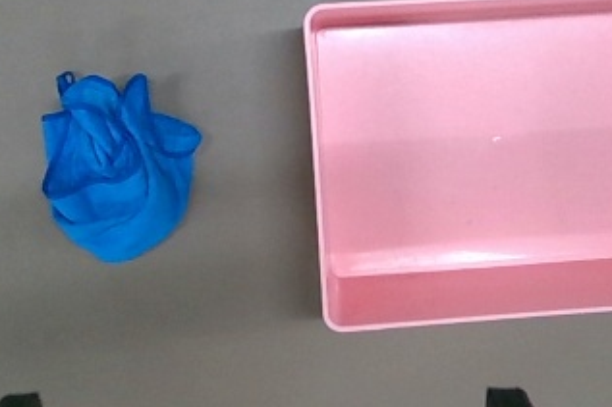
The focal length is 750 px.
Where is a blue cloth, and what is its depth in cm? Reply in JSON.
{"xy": [120, 157], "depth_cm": 59.9}
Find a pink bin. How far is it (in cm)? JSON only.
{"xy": [531, 153], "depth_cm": 64.4}
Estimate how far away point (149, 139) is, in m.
0.606
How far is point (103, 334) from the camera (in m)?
0.655
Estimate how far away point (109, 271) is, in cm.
65.0
